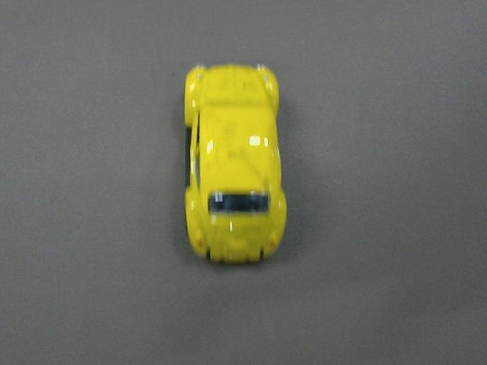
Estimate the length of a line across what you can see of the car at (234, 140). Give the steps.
Real span ≈ 9.9 cm
Edge pixels: (234, 64), (236, 262)
Span in the image = √((236 - 234)² + (262 - 64)²) = 198 px
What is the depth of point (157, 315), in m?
0.196
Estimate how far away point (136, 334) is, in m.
0.194
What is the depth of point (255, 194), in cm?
18.8
